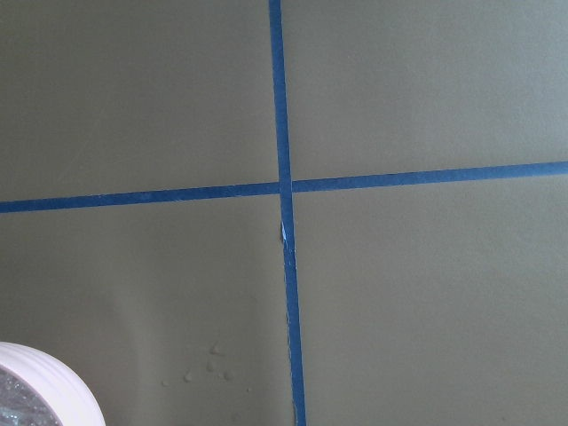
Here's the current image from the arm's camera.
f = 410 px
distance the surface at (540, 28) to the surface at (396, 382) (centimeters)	31.6
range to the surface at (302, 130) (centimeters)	34.6
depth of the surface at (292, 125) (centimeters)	34.7
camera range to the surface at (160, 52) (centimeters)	35.4
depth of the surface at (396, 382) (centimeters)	34.0
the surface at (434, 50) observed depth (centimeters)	34.0
